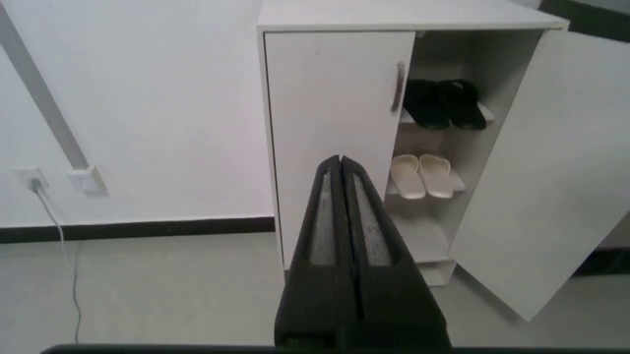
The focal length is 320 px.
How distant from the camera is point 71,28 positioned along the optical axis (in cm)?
68.0

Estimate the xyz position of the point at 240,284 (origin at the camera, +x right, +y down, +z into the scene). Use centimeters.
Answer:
(-21.5, 30.6, 95.4)

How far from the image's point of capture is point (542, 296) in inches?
26.65

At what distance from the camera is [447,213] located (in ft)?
2.961

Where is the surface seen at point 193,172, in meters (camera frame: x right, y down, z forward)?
(-0.348, -0.026, 0.936)

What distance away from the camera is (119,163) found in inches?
35.31

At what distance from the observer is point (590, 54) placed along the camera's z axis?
47.8 centimetres

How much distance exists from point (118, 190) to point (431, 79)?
0.932m

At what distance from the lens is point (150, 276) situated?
38.27 inches

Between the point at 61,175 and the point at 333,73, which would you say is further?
the point at 61,175

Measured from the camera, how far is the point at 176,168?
0.921 m

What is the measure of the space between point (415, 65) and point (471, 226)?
41.3cm

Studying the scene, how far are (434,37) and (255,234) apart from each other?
2.548 ft

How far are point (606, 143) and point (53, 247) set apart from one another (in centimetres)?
143.5

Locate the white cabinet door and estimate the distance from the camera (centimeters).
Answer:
[552, 167], 57.8 centimeters

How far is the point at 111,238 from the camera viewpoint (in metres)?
1.062

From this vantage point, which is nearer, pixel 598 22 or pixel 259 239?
pixel 598 22

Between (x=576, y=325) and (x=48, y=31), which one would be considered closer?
(x=48, y=31)
